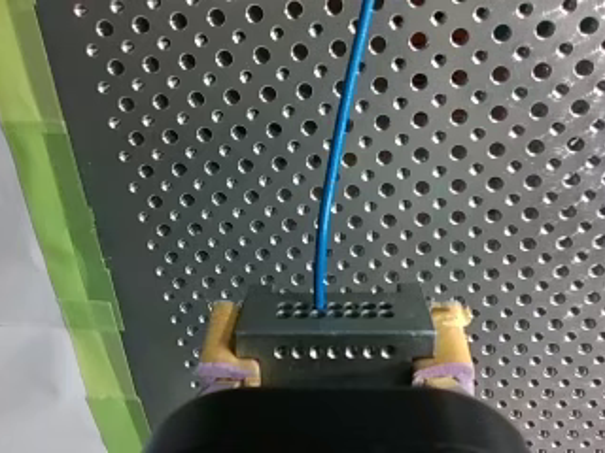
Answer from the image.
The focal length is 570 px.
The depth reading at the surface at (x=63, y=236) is 37 centimetres.
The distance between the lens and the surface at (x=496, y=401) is 39 centimetres.
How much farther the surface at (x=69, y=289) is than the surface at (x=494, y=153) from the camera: 9 centimetres.
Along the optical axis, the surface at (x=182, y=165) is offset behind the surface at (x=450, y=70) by 5 centimetres.
